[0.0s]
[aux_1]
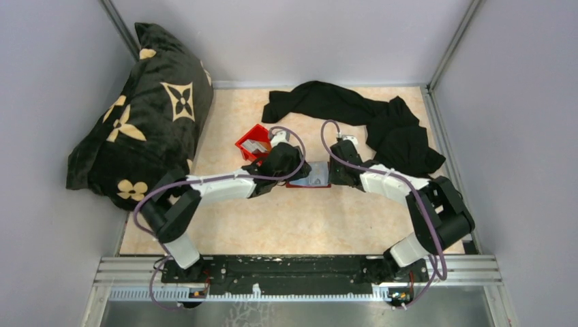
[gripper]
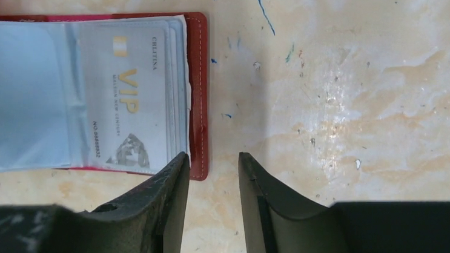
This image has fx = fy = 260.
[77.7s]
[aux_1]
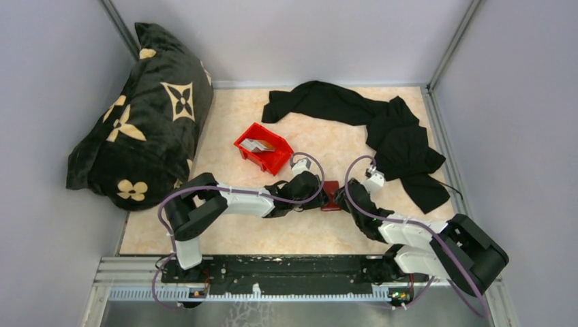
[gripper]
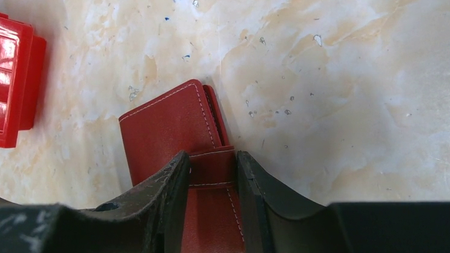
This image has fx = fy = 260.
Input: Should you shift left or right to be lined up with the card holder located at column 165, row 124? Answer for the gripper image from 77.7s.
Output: left
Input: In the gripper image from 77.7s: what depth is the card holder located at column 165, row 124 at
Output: 6.6 inches
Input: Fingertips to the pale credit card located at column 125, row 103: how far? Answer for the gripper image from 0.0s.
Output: 2.5 inches
